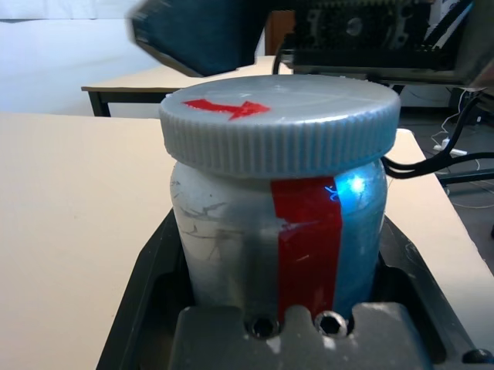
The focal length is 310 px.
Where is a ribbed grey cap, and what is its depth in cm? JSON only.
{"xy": [281, 123], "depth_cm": 5.9}
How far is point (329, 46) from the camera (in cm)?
13.1
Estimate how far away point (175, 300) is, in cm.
8.4
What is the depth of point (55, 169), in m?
0.45
